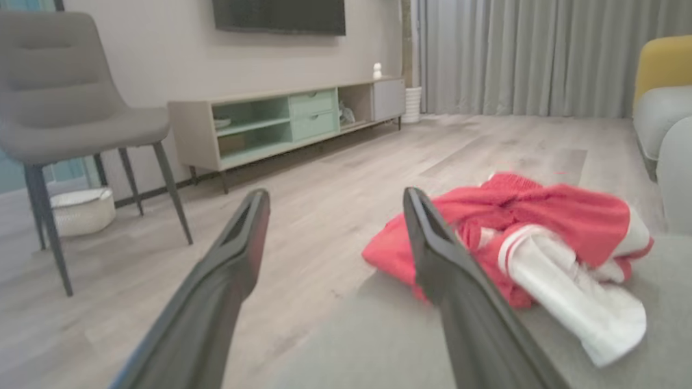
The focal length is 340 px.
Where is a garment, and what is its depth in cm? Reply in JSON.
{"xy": [532, 244], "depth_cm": 28.1}
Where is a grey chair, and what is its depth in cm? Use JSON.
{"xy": [61, 103], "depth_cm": 119.7}
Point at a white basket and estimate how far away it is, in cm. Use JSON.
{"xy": [80, 210], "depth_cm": 139.7}
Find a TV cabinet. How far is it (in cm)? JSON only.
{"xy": [287, 120], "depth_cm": 205.5}
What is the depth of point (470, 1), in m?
3.44
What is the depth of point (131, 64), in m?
1.68
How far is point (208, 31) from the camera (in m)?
1.96
